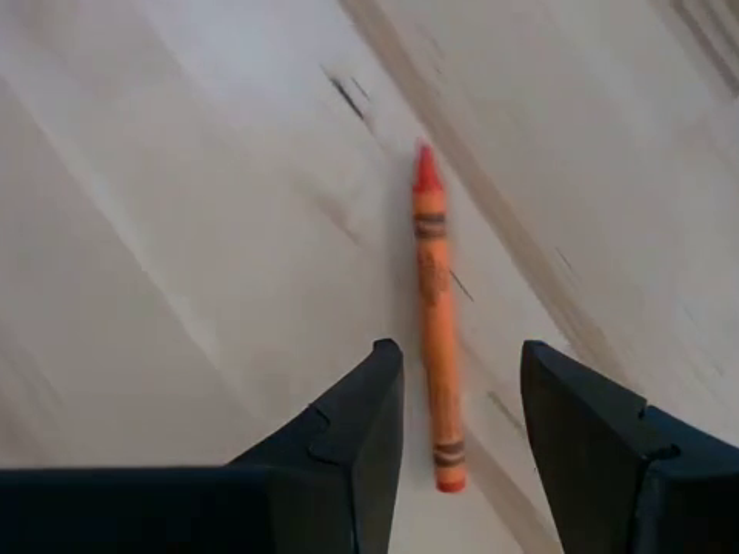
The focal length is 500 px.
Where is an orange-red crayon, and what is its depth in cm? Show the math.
Position in the image: (438, 320)
Endpoints: (424, 143), (450, 492)
Size in pixels = sqrt((450 - 424)**2 + (492 - 143)**2) = 350 px
Actual size ~ 9.2 cm
Depth = focal length * actual size / size in pixels = 500 * 9.2 / 350 = 13.1 cm
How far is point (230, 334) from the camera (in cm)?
14.0
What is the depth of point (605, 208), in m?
0.13
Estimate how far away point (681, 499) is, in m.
0.05
